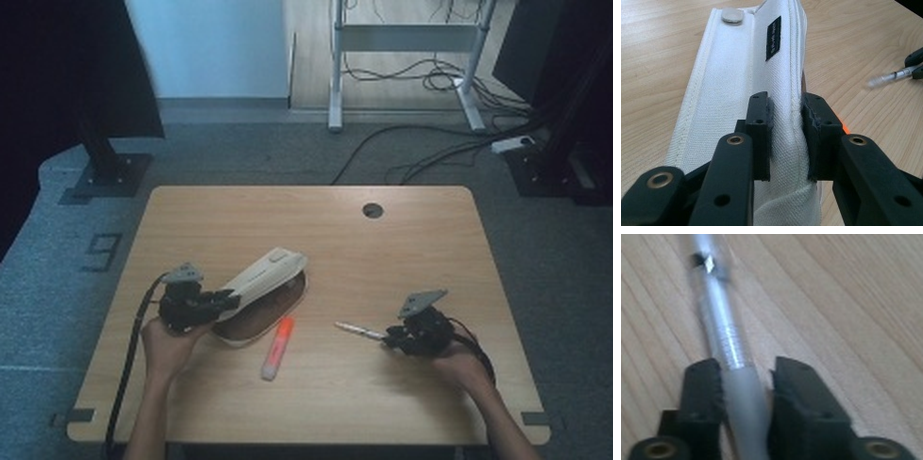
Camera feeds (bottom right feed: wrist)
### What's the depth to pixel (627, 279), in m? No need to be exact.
0.13 m

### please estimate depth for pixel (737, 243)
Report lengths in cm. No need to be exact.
14 cm

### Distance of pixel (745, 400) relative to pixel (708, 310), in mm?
42 mm

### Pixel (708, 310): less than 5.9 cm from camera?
No

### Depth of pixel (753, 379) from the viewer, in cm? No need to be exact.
10 cm

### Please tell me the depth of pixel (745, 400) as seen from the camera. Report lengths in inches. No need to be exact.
4 in

